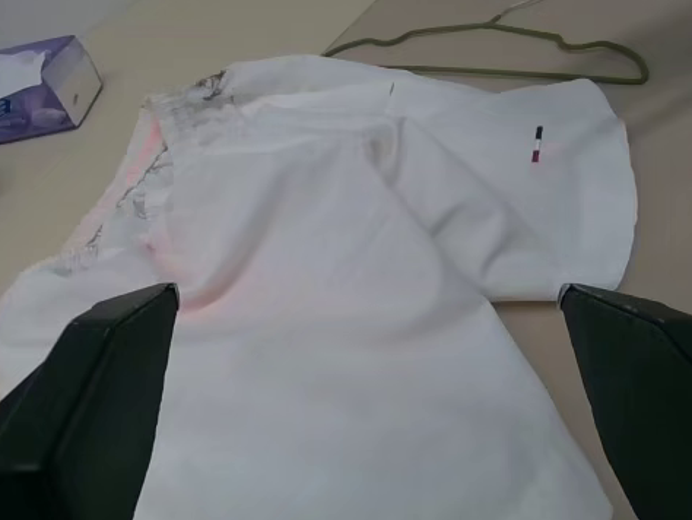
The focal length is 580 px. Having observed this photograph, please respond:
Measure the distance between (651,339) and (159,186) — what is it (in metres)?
0.375

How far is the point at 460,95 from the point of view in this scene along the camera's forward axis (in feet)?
1.392

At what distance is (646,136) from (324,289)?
8.96 inches

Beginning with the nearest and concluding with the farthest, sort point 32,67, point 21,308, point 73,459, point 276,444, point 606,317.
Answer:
1. point 73,459
2. point 606,317
3. point 276,444
4. point 21,308
5. point 32,67

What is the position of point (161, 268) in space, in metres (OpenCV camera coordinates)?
(-0.105, 0.004, 0.321)

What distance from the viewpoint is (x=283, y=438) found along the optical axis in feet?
0.753

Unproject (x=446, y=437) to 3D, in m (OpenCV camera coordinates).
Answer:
(0.039, 0.070, 0.226)

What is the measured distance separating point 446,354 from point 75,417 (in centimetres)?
21.2

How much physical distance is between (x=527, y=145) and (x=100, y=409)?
328mm

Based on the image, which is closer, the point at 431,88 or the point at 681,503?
the point at 681,503

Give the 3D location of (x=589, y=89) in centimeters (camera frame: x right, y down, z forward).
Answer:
(16.2, -11.4, 39.5)

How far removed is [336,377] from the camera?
0.254 meters

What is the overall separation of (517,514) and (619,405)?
0.430ft

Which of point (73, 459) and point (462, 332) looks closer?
point (73, 459)

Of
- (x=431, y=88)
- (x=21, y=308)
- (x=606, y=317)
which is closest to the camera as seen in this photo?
(x=606, y=317)

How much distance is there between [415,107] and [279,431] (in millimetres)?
266

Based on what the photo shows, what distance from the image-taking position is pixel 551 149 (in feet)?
1.134

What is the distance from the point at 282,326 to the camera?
278 mm

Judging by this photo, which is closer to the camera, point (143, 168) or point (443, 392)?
point (443, 392)

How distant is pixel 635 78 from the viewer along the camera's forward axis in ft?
1.350

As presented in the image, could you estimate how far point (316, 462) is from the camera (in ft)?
0.729

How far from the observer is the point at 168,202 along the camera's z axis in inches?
14.08

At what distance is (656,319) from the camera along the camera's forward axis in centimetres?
8.0
